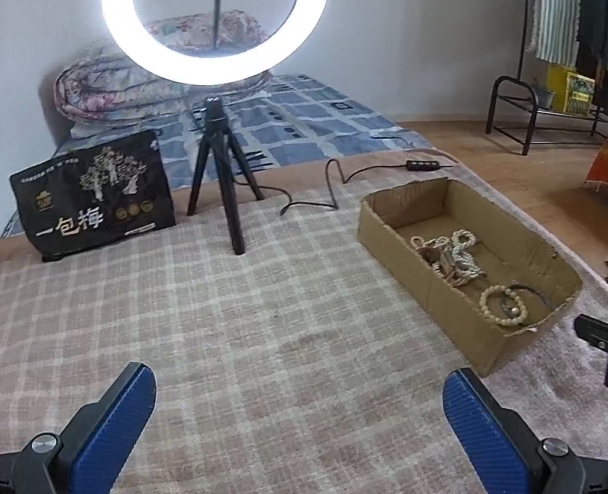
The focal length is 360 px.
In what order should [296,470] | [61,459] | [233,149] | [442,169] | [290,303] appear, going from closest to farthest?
[61,459], [296,470], [290,303], [233,149], [442,169]

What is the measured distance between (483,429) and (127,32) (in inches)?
17.63

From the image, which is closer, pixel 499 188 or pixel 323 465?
pixel 323 465

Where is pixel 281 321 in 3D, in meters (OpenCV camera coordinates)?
(-0.023, 0.077, 0.374)

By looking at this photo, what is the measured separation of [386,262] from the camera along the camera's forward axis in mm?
428

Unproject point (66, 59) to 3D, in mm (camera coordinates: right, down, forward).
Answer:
(-931, -766, 1065)

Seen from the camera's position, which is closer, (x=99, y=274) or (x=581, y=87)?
(x=99, y=274)

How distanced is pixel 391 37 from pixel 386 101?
0.368 meters

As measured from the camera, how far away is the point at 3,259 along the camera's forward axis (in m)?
0.454

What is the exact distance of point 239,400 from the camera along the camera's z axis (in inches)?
11.69

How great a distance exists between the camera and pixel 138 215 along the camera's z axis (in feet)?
1.598

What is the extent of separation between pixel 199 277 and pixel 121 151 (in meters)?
0.213

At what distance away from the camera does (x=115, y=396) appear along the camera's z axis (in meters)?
0.087

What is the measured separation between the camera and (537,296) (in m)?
0.379

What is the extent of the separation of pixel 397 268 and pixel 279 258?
146mm

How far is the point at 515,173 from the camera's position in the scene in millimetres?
1463

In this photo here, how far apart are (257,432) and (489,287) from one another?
0.313 metres

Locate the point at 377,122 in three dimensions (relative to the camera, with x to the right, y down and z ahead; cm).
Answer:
(20.8, -35.2, 96.5)

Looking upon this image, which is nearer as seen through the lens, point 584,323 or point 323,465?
point 584,323

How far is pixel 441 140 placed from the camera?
5.699 ft

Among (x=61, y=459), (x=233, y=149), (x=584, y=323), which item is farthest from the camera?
(x=233, y=149)

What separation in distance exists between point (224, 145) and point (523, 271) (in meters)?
0.424

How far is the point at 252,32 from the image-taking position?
983 millimetres
